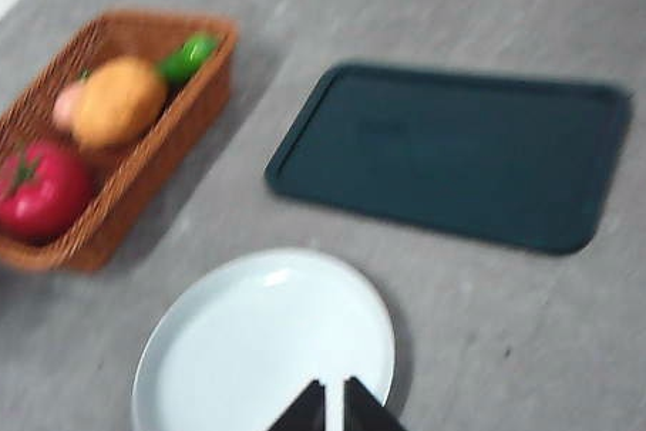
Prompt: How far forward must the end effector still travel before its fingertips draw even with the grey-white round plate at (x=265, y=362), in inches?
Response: 11.2

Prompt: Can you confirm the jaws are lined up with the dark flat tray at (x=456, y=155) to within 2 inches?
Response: no

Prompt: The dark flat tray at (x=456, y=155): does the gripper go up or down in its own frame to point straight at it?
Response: down

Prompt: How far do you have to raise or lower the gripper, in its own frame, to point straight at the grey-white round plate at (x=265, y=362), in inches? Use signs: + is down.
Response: 6.6

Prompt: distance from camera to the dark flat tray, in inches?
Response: 19.9

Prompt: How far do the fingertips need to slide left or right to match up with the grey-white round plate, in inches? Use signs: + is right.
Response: -1.8

